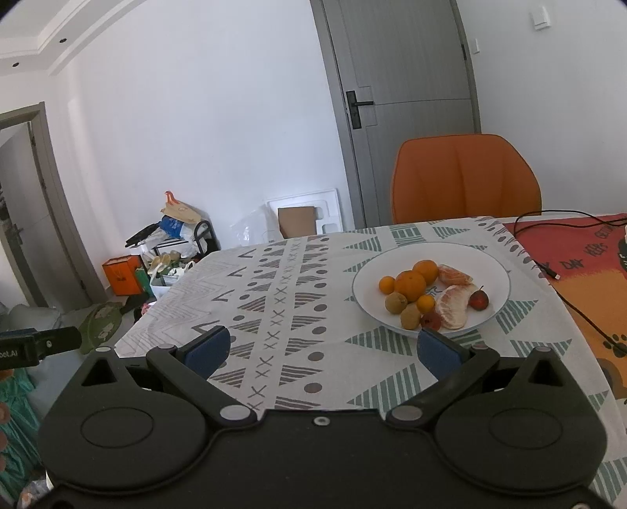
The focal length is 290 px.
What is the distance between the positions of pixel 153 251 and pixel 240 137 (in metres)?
1.123

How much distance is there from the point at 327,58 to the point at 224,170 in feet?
3.273

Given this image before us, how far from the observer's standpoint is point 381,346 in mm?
323

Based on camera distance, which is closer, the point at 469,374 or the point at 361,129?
the point at 469,374

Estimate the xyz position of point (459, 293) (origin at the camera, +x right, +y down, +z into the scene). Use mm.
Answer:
(176, 44, 346)

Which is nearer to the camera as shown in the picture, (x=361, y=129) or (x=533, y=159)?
(x=533, y=159)

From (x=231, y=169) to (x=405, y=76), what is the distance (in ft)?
4.168

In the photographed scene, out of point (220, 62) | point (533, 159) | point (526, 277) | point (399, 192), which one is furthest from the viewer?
point (220, 62)

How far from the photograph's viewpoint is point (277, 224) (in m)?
1.886

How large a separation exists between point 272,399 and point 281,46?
1862 mm

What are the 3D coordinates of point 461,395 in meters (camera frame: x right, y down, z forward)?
(0.035, 0.034, 0.062)

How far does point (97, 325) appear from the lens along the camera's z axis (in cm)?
189.5

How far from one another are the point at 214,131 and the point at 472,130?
166.8cm

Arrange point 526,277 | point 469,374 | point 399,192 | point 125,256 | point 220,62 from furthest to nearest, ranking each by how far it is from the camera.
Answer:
point 125,256
point 220,62
point 399,192
point 526,277
point 469,374

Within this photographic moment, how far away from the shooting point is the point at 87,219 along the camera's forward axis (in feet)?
6.804

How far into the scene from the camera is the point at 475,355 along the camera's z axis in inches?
3.13

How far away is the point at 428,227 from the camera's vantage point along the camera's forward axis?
0.587m

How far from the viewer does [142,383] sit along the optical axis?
7.5 cm

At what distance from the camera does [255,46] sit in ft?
4.729

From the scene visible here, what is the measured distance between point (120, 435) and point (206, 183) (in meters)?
2.093

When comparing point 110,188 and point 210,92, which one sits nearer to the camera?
point 210,92

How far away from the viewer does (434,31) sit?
4.167 feet

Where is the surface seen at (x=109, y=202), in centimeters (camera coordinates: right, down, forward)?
(-187.6, -50.3, 204.6)
